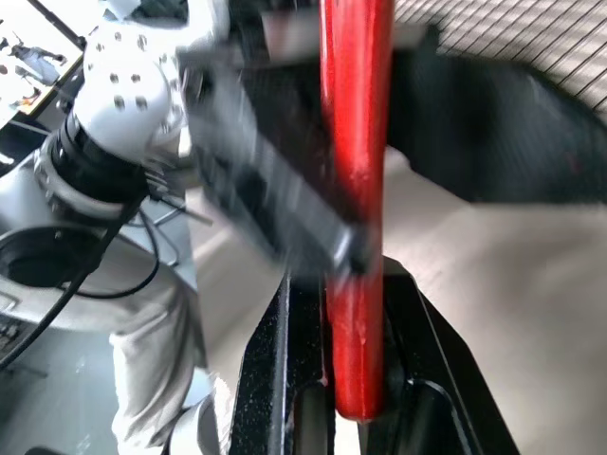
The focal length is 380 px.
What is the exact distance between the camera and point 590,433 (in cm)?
11.3

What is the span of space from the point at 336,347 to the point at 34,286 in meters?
0.255

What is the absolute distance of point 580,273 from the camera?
13.9 cm

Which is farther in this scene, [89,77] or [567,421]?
[89,77]

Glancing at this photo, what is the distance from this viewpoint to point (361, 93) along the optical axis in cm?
5.1

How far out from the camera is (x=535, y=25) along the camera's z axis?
0.712 ft

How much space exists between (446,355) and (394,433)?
16mm

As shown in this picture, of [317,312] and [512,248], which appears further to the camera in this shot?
[512,248]

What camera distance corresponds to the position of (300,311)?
2.70 inches

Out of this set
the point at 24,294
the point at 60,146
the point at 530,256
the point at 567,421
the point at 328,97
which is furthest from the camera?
the point at 24,294

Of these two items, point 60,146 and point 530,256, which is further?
point 60,146

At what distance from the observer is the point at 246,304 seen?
23.7 cm

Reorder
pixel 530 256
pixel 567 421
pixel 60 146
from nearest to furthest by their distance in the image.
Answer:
pixel 567 421, pixel 530 256, pixel 60 146

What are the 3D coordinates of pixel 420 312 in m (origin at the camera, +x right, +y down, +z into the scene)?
(0.022, 0.016, 0.070)

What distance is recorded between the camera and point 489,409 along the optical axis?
5.6cm

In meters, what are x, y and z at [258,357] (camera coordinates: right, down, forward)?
(-0.007, 0.022, 0.063)

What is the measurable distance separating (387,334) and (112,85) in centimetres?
17.5

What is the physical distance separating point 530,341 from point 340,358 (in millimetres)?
109

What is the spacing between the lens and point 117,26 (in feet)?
0.548

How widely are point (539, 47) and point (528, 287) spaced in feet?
0.470

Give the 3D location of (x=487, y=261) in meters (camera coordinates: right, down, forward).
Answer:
(0.081, 0.015, 0.163)

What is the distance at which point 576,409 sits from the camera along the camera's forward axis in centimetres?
11.7

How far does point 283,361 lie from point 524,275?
129 mm
